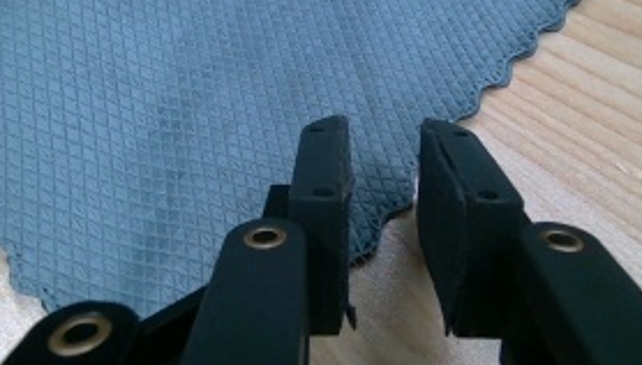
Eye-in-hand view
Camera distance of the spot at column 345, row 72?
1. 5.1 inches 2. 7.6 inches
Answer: 1
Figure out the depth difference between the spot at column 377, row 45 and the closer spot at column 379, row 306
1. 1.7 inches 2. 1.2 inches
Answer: 2
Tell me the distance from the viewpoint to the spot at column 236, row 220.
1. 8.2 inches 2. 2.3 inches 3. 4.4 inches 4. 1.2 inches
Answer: 3
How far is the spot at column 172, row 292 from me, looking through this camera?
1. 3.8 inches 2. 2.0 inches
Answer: 1
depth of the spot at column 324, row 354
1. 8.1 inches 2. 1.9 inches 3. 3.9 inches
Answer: 3
